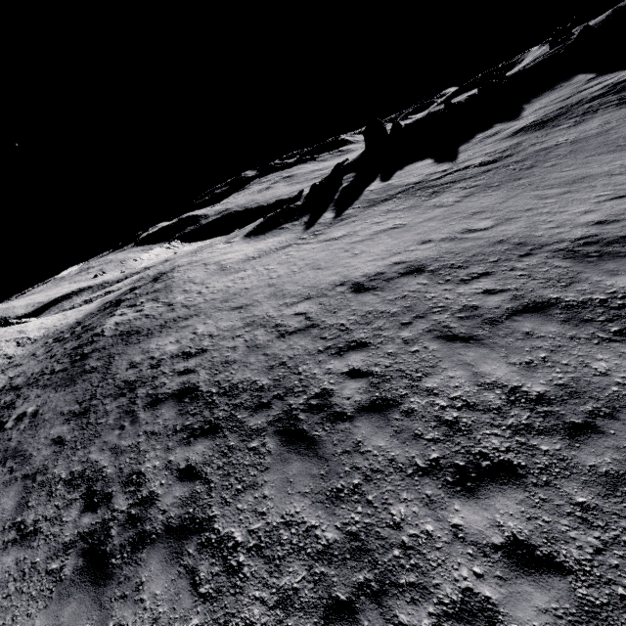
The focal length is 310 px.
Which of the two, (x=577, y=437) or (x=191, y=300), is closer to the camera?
(x=577, y=437)

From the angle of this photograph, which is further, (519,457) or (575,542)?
(519,457)

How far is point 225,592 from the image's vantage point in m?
4.45

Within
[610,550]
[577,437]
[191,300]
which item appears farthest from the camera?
[191,300]

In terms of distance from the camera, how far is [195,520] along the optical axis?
5.54 metres

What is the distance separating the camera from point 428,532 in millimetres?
4176

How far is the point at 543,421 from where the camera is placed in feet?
15.8

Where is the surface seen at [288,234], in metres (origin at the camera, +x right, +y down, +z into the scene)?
(-2.01, -6.34, 25.22)

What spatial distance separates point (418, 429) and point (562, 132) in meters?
21.9

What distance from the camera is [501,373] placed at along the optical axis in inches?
229

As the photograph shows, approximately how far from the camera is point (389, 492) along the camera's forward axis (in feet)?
15.7

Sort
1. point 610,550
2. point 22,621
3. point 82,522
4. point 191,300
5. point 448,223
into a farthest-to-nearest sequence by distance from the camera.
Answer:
point 191,300
point 448,223
point 82,522
point 22,621
point 610,550

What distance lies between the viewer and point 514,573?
357cm

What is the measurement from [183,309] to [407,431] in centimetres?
1331

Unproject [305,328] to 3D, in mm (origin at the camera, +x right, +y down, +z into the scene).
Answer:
(-230, 475, 9805)

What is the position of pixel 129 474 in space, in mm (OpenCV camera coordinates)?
(-4140, 3655, 7066)

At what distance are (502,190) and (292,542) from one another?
16.4 m

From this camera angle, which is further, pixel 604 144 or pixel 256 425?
pixel 604 144

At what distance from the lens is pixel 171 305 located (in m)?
17.0

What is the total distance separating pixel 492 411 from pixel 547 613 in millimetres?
2564

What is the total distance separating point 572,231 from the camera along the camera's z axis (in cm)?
892

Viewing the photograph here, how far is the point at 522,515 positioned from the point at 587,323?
4.09 m

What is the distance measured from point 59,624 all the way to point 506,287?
1085 cm
